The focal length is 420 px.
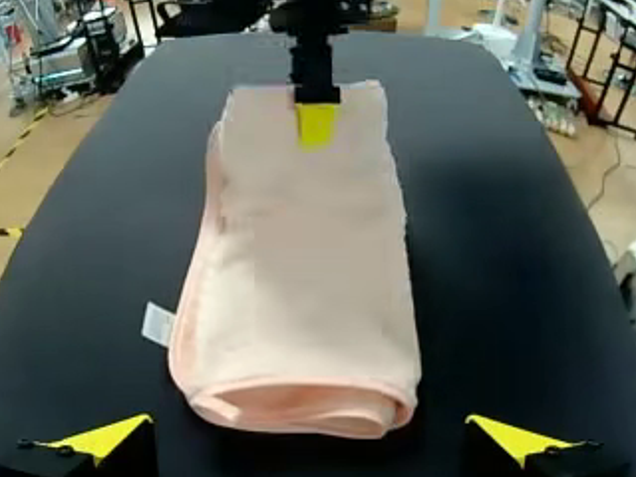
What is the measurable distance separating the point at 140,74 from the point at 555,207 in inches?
27.66

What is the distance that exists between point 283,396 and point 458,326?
172mm

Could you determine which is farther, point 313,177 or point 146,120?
point 146,120

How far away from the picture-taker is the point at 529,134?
55.0 centimetres

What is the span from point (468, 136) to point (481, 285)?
24.9 centimetres

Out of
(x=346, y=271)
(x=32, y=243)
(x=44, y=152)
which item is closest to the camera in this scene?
(x=346, y=271)

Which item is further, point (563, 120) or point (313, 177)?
point (563, 120)

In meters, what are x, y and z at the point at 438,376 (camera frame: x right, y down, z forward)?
(0.098, 0.110, 0.317)

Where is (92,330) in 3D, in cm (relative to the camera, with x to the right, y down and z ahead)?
(-20.7, 8.3, 34.2)

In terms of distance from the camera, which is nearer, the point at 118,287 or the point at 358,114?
the point at 358,114

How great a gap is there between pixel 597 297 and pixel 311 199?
31.0 cm

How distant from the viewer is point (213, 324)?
0.292m

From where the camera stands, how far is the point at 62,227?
1.411 ft

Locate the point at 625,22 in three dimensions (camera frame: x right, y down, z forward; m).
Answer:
(1.488, -1.070, 1.435)

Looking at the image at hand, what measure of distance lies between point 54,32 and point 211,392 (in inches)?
109.12

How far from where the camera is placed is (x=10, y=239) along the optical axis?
1421 millimetres

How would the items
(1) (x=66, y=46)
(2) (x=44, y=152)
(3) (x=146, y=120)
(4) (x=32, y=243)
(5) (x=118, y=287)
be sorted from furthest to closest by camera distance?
(1) (x=66, y=46) → (2) (x=44, y=152) → (3) (x=146, y=120) → (4) (x=32, y=243) → (5) (x=118, y=287)

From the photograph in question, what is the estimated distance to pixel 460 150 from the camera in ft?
1.685

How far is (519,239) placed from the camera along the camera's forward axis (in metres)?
0.415

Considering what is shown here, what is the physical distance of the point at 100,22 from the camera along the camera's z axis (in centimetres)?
207.2

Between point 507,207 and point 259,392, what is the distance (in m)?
0.345

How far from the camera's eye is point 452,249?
1.326 ft

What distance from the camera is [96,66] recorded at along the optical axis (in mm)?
2088
